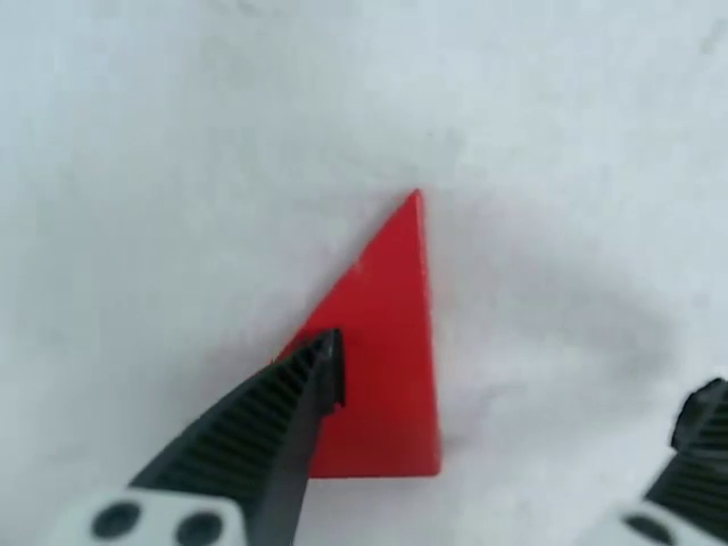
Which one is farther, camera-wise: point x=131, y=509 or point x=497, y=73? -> point x=497, y=73
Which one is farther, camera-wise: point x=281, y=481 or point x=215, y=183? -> point x=215, y=183
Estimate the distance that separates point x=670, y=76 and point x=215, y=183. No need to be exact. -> approx. 5 inches
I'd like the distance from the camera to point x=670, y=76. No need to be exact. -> approx. 5 inches
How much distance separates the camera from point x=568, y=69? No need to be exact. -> approx. 5 inches
